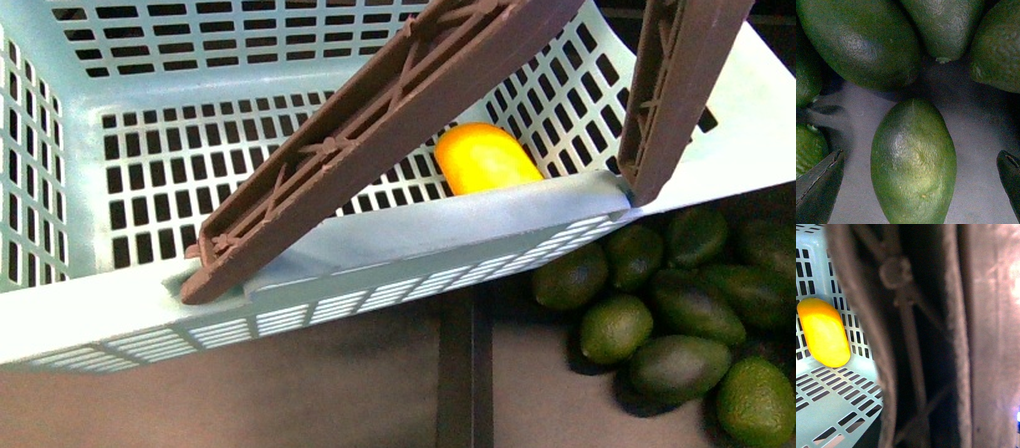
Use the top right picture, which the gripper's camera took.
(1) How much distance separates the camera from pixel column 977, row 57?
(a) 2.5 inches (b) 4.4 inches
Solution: (b) 4.4 inches
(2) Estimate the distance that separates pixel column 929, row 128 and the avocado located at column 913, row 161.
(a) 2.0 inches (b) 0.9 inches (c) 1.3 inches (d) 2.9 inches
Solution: (b) 0.9 inches
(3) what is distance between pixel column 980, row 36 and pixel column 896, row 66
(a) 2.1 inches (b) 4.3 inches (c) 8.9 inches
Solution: (a) 2.1 inches
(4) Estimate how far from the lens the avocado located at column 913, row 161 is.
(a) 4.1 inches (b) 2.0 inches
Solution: (a) 4.1 inches
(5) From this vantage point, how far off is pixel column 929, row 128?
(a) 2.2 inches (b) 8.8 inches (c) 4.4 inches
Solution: (c) 4.4 inches
